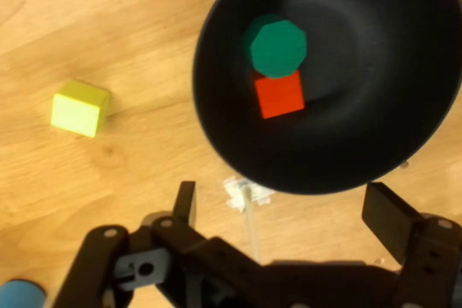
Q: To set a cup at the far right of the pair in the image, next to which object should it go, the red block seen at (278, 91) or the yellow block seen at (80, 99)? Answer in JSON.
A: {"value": "the red block"}
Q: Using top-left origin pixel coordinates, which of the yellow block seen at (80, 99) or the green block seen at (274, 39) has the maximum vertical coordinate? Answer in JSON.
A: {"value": "the yellow block"}
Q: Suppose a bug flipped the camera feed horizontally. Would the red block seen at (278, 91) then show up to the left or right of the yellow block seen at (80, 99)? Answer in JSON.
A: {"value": "left"}
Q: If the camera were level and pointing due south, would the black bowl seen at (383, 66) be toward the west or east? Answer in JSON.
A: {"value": "west"}
